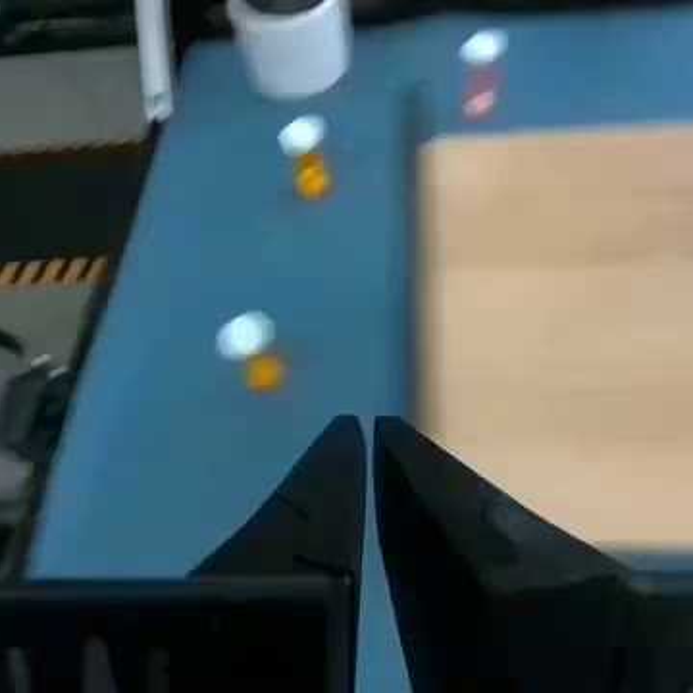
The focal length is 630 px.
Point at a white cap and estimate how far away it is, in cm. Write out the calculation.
Location: (299, 135)
Opposite edges: (281, 145), (324, 124)
Apparent size = √((324 - 281)² + (145 - 124)²) = 48 px
True size ≈ 3.5 cm
Distance from the camera = focal length × true size / apparent size = 630 × 3.5 / 48 = 45.9 cm
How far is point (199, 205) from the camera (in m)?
0.514
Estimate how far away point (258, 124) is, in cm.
54.9
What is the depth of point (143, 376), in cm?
44.3
